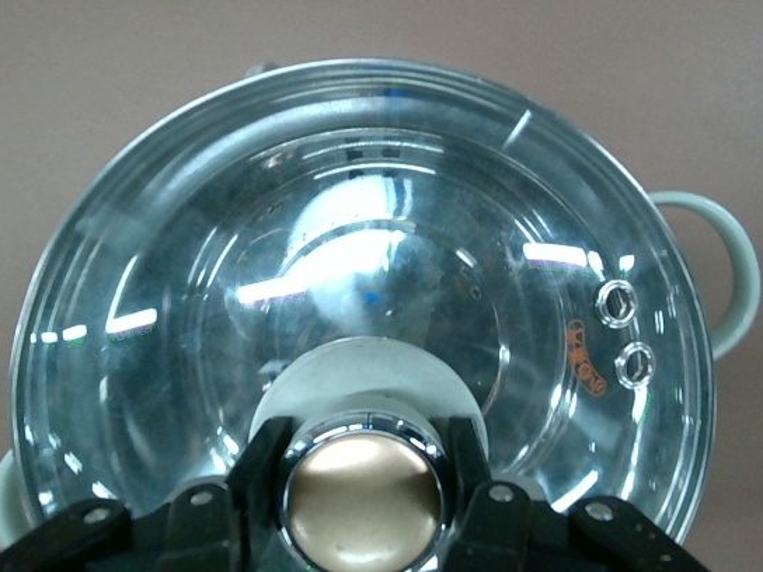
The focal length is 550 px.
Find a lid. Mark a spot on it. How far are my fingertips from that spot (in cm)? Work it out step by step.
Where the fingertips would meet: at (367, 447), depth ≈ 16.4 cm
Lid: at (370, 237), depth ≈ 19.5 cm
Ahead = object depth − fingertip depth = 19.5 − 16.4 = 3.1 cm
Right of the fingertips ≈ -0.1 cm
Down from the fingertips ≈ -6.4 cm
Total distance = √(ahead² + right² + down²) = √(3.1² + (-0.1)² + (-6.4)²) = 7.1 cm
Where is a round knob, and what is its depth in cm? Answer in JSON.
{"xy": [365, 501], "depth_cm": 13.3}
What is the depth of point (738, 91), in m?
0.32
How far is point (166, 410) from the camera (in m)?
0.20
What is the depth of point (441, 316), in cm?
19.9
